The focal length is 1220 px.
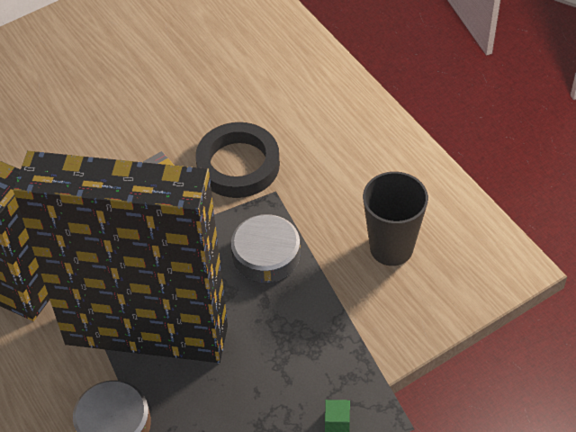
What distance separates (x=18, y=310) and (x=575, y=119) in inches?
59.86

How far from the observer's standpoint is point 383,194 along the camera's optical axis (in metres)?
1.500

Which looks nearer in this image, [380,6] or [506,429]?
[506,429]

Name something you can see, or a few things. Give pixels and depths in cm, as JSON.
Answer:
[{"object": "box", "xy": [126, 253], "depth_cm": 128.4}, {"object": "can", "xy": [265, 248], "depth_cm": 150.0}]

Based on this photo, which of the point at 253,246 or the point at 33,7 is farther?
the point at 33,7

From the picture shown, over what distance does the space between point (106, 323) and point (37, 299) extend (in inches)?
4.56

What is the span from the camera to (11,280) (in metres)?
1.423

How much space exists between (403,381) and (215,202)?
1.143ft

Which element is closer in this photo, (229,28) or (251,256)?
(251,256)

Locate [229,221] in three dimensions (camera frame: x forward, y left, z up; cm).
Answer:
(156.9, 7.6, -0.8)

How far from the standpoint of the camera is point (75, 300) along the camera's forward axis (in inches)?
54.21

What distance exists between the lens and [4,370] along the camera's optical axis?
144.8cm

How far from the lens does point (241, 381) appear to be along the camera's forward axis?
4.694ft

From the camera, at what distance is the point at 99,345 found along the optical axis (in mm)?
1453

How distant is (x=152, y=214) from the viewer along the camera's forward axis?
1.220m

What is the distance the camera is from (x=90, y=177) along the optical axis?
1228 mm

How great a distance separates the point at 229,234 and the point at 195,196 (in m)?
0.350

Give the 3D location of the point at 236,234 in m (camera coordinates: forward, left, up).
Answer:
(1.514, 0.064, -0.023)
